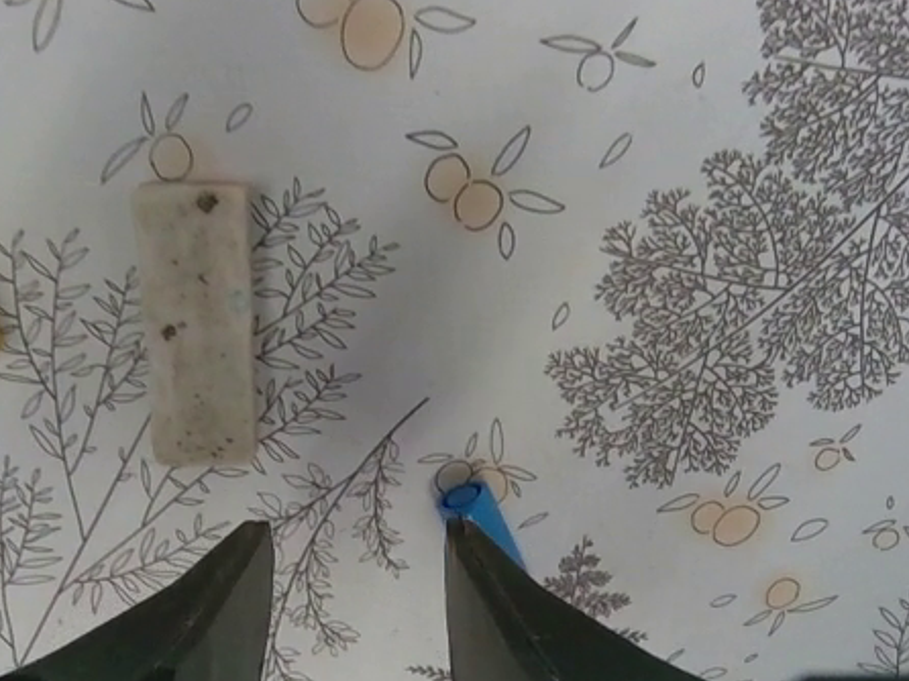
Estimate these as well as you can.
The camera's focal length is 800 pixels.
> For this image, determine the depth of the long tan eraser @ (192, 227).
14.2 centimetres
> How long is the long tan eraser @ (192, 227) please?
5.3 centimetres
> How wide is the long tan eraser @ (192, 227), so I know how far to open the claw?
2.0 centimetres
